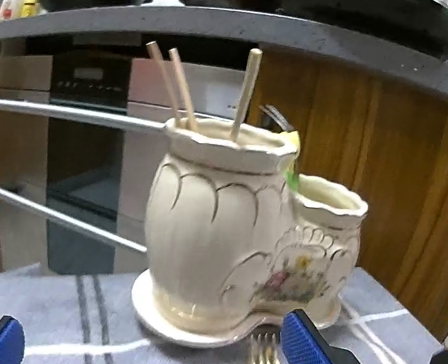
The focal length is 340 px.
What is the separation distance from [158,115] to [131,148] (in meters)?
0.079

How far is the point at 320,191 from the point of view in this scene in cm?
28.9

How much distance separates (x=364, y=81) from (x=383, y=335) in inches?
12.42

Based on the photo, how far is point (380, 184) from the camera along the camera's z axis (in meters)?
0.449

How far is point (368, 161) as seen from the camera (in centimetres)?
44.8

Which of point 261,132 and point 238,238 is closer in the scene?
point 238,238

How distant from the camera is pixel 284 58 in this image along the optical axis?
0.455 m

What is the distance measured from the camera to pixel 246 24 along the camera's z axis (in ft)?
1.415

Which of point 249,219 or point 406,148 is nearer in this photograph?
point 249,219

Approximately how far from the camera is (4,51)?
24.84 inches

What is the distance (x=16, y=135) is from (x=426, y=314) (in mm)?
869

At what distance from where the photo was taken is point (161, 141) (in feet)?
1.767

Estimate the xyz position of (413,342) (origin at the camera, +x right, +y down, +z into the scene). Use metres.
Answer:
(0.202, 0.150, 0.279)

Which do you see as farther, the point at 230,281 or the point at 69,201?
the point at 69,201

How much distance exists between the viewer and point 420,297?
44.9cm

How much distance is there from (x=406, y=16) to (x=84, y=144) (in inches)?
22.44

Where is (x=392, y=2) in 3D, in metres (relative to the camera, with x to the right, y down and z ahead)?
(0.221, -0.225, 0.345)
